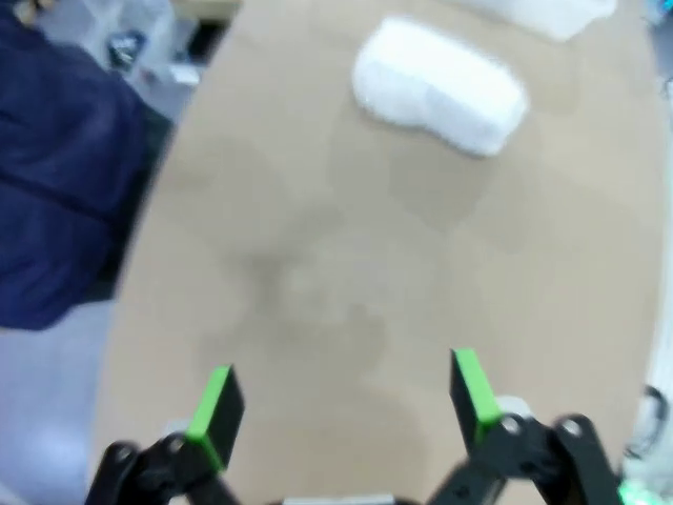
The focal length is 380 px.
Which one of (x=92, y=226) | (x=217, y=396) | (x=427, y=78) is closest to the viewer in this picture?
(x=217, y=396)

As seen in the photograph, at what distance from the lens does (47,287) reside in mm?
360

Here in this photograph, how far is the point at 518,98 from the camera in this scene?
0.959ft

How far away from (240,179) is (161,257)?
10.5 centimetres

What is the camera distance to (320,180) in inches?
13.73

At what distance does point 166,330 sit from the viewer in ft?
1.064

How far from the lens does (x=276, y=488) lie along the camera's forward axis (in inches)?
12.33

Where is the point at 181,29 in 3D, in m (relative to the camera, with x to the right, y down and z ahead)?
(-0.646, -0.926, 1.262)

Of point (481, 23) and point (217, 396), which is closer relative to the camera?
point (217, 396)

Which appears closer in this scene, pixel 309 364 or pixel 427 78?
pixel 427 78

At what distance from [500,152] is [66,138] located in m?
0.454

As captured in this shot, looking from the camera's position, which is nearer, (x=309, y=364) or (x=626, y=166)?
(x=309, y=364)

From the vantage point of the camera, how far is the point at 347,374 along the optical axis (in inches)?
12.97

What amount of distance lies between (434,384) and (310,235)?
17.8 centimetres

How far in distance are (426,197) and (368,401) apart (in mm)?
196

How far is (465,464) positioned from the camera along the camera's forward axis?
3.11 inches

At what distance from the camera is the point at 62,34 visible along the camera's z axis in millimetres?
1350

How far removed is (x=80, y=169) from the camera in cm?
34.6

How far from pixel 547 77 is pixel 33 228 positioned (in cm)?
60.2

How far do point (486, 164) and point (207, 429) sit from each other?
350 mm

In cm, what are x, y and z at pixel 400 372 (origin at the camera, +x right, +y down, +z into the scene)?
(5.3, 10.3, 33.2)

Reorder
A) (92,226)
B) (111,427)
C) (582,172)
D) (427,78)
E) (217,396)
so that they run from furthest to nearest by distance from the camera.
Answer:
(92,226) > (582,172) > (111,427) > (427,78) > (217,396)

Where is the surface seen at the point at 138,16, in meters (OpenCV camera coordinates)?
(-0.908, -1.086, 1.297)
